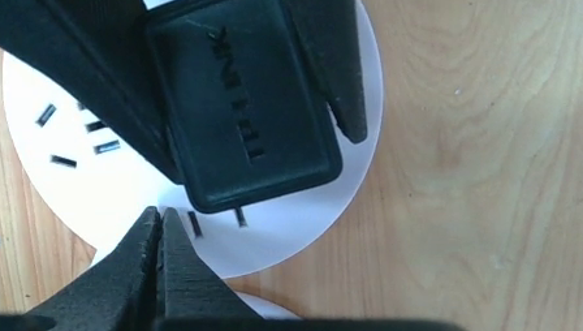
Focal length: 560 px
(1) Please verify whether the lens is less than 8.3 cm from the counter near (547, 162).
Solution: Nope.
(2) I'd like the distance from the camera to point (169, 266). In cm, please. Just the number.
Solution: 9.8
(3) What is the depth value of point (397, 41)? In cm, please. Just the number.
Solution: 16.0
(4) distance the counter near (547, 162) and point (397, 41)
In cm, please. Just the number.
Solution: 5.2
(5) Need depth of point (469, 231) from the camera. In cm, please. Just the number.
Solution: 17.5
